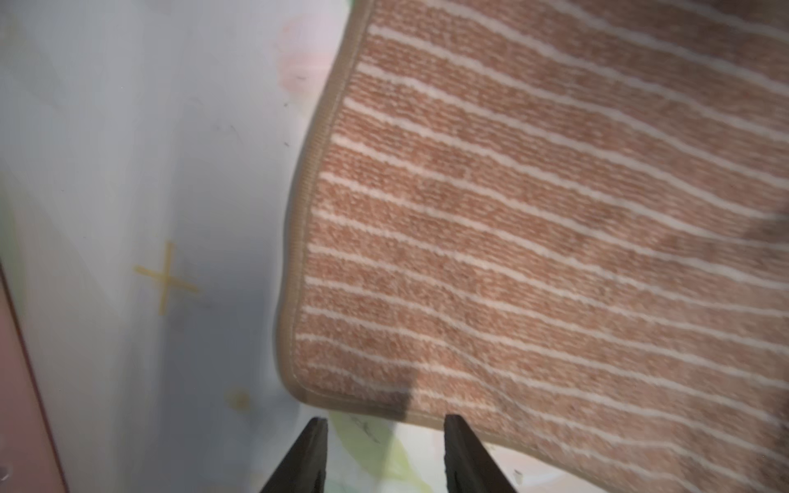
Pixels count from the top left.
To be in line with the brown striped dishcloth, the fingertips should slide 61 millimetres to the right.
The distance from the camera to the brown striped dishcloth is 112 millimetres.
